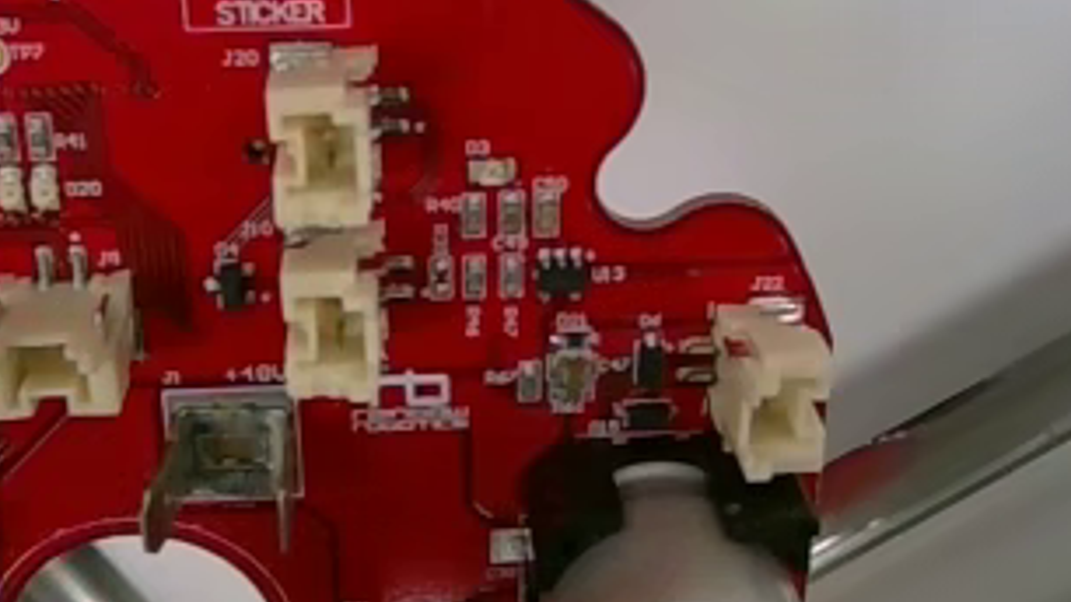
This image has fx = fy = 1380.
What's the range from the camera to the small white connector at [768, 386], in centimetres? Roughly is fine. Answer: 9 centimetres
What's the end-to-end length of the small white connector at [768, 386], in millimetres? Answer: 12 millimetres
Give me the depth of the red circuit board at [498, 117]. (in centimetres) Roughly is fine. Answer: 9 centimetres
